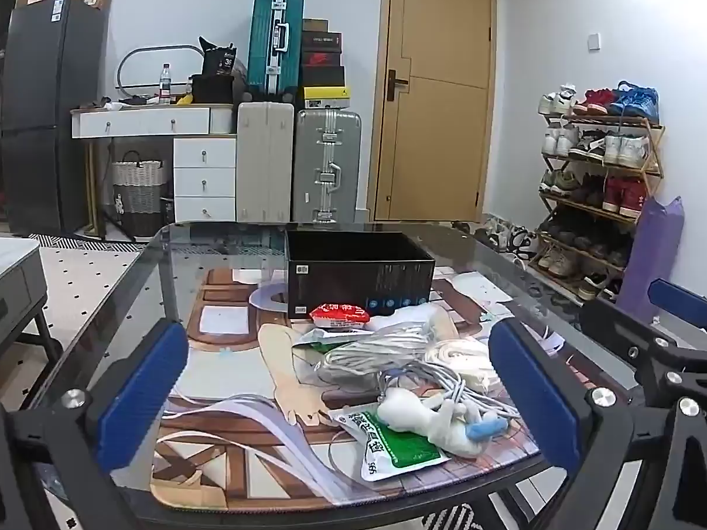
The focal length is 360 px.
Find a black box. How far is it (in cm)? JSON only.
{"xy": [359, 272], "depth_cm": 40.7}
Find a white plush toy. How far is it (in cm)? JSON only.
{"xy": [430, 418], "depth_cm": 22.6}
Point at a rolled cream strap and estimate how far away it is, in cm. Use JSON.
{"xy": [465, 362], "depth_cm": 30.8}
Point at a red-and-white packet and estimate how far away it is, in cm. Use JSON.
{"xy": [342, 315], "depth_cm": 35.5}
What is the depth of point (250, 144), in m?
1.793
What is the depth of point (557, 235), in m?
1.590
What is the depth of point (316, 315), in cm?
35.2
